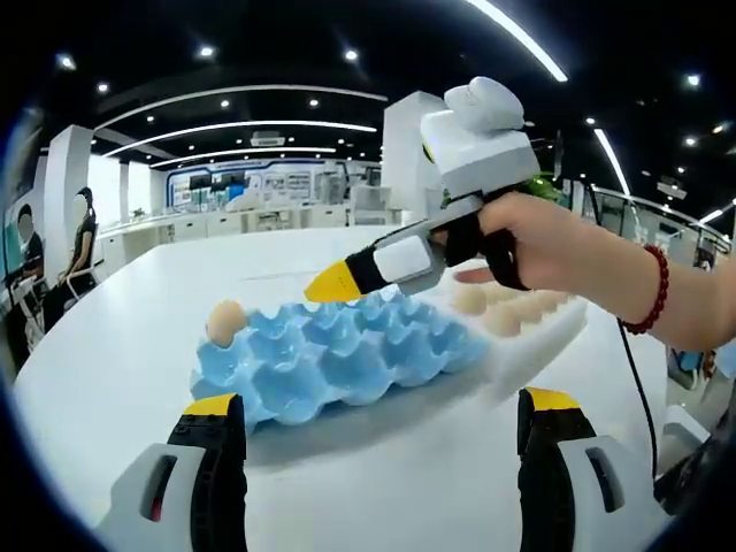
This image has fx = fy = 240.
What distance separates the blue egg tray @ (x=357, y=362) from the camera?
[A] 0.52 m
[B] 0.18 m
[C] 0.31 m
[D] 0.88 m
[B]

Which is at a greater distance from the camera, the white tray @ (x=541, y=338) or the point at (x=292, y=224)?
[A] the white tray @ (x=541, y=338)
[B] the point at (x=292, y=224)
[B]

The tan egg @ (x=225, y=322) is how far from the camera?
[A] 0.19 m
[B] 0.36 m
[A]

I need the actual distance from the blue egg tray @ (x=357, y=362) to the tan egg @ (x=225, y=322), not the on-screen one.
[A] 0.18 m
[B] 0.12 m
[B]

depth check: the point at (x=362, y=212) vs the point at (x=285, y=133), which is farther
[A] the point at (x=362, y=212)
[B] the point at (x=285, y=133)
[B]

The point at (x=250, y=304) nearer to the lens than the point at (x=296, y=146)?
[A] Yes
[B] No
[A]

Distance, the white tray @ (x=541, y=338) to the point at (x=292, y=224)?
[A] 3.22 m
[B] 1.27 m
[C] 5.12 m
[D] 2.03 m
[A]

